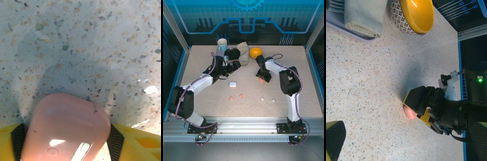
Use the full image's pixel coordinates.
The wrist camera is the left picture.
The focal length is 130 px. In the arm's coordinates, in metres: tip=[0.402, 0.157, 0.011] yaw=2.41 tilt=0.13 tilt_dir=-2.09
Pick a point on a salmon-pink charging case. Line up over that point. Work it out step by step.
Salmon-pink charging case: at (66, 130)
Spot straight below the gripper: (65, 130)
Error right in the image ≈ 0.002 m
Error up in the image ≈ 0.015 m
Image right, in the arm's axes = (cos(yaw), sin(yaw)) = (cos(2.41), sin(2.41)) = (-0.744, 0.668)
Image up, in the arm's axes = (-sin(yaw), cos(yaw)) = (-0.668, -0.744)
Move = error right · image right + error up · image up = 0.002 · (-0.744, 0.668) + 0.015 · (-0.668, -0.744) = (-0.012, -0.010) m
Goal = tip + move = (0.402, 0.157) + (-0.012, -0.010) = (0.390, 0.147) m
Distance to move = √((-0.012)² + (-0.010)²) = 0.016 m
Lined up before moving (within 0.02 m)? 0.016 < 0.02, so yes
